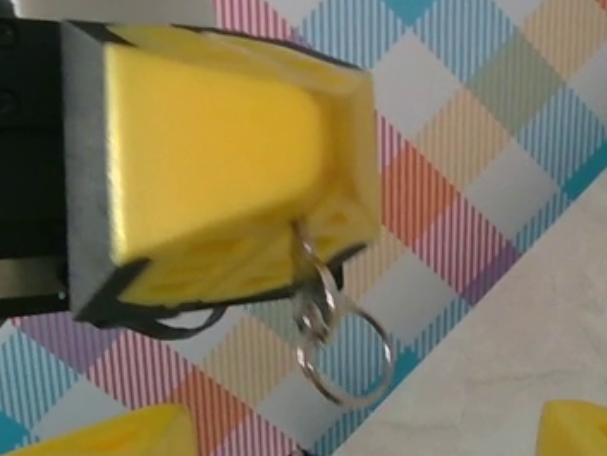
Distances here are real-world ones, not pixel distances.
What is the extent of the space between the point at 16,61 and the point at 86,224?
0.049 meters

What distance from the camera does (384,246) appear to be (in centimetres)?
77.7

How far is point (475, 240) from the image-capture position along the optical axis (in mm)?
788

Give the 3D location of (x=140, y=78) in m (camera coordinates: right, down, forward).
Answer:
(-0.025, -0.023, 0.104)

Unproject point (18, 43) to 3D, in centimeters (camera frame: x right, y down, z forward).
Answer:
(-6.1, -4.0, 14.7)

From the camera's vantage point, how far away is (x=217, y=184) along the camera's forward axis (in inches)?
3.98

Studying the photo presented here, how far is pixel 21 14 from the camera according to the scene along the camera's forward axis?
16.0 centimetres

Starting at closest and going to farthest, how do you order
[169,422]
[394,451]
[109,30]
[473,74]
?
1. [169,422]
2. [109,30]
3. [394,451]
4. [473,74]

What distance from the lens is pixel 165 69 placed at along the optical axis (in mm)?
103

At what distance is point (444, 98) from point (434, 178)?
90mm

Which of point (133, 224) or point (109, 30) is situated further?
point (109, 30)

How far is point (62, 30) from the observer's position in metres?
0.138

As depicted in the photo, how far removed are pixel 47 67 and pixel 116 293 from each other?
0.197 ft

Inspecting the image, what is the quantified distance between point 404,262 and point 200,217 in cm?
69.8

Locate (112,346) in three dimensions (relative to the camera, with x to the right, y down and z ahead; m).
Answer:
(-0.208, 0.129, 0.768)

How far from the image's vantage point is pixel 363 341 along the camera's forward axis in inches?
31.80

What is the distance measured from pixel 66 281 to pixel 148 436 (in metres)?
0.088

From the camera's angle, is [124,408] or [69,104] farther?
[124,408]

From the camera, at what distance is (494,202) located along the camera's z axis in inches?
30.64

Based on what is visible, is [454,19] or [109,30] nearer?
[109,30]

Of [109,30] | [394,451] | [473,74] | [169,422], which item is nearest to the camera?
[169,422]

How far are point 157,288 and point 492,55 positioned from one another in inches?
26.95

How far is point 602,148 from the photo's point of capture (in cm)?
77.6
